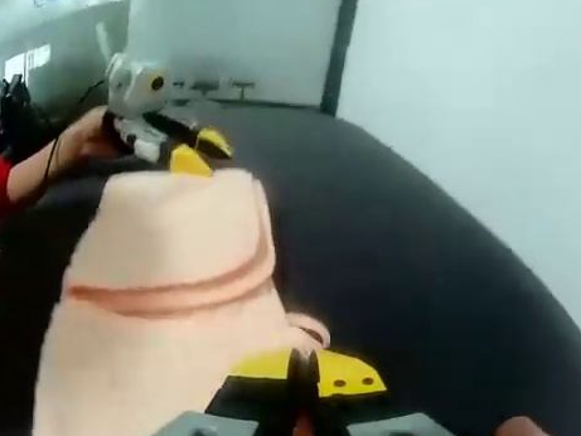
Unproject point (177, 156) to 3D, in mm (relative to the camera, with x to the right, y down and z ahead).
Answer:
(-121, -65, 260)

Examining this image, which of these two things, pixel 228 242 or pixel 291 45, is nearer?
pixel 228 242

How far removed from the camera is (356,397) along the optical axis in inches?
2.67

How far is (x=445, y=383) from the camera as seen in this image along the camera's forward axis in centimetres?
12.9

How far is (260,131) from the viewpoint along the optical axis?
54.9 centimetres

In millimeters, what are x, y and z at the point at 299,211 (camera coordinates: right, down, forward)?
(9, -8, 289)

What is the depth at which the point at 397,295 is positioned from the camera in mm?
199

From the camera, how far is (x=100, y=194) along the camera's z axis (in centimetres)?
26.3

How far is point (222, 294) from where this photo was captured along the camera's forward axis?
16.6 cm

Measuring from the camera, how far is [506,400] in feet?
0.357

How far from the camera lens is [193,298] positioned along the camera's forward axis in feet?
0.521

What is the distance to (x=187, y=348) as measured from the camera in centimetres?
13.2

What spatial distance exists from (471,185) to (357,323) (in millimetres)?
369

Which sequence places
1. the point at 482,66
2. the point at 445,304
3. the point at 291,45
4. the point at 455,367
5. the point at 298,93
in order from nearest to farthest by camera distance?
the point at 455,367
the point at 445,304
the point at 482,66
the point at 291,45
the point at 298,93

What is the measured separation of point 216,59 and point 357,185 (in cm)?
72.3

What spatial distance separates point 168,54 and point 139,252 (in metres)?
0.848

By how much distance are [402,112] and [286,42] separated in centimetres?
51.0

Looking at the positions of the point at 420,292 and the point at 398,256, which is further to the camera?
the point at 398,256

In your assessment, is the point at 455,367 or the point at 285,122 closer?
the point at 455,367

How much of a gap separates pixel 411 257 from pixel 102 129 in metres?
0.402

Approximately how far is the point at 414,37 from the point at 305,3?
46.1cm

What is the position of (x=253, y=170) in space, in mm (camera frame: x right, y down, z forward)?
(-51, -66, 366)

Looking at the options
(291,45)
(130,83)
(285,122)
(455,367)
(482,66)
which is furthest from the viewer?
(291,45)
